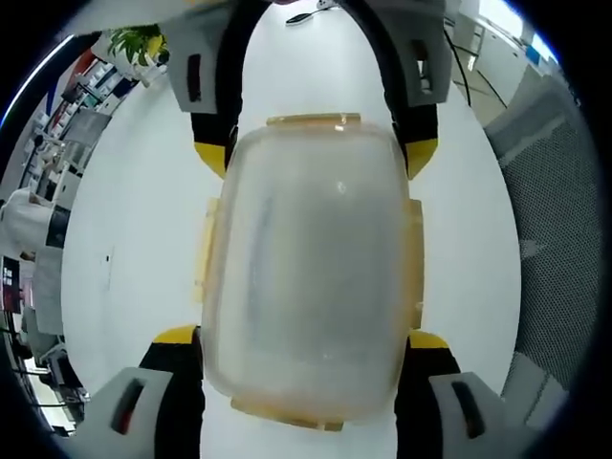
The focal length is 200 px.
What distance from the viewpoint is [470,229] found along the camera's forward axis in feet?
0.464

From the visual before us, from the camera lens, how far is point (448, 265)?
0.460ft

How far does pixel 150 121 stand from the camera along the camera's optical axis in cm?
30.6

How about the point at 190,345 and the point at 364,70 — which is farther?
the point at 364,70

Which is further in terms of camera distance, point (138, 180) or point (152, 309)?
point (138, 180)

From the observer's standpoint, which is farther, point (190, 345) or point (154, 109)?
point (154, 109)

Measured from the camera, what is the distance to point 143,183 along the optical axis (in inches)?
9.63

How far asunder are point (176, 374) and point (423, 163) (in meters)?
0.160

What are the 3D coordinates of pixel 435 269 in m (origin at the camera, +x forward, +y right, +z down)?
(0.142, 0.112, 0.027)

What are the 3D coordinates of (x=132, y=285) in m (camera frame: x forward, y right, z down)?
(0.204, -0.238, 0.068)

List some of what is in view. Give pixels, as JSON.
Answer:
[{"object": "clear plastic food container", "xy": [311, 277]}, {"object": "big white table", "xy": [124, 221]}]

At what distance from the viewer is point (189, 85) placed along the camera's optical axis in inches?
2.41

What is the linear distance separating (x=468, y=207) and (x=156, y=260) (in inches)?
13.76

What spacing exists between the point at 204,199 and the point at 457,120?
32.8cm

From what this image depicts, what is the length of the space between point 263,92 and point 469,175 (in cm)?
28.6

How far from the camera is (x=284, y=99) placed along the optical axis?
22.0 cm

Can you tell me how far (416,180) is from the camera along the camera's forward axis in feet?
0.534

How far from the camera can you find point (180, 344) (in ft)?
0.237
